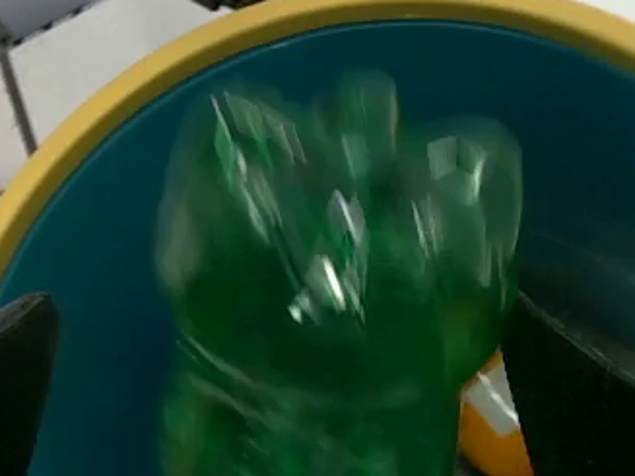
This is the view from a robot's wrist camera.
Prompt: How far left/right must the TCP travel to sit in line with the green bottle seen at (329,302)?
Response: Right 0.009 meters.

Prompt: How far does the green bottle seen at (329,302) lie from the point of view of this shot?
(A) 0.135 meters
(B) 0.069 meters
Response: (A) 0.135 meters

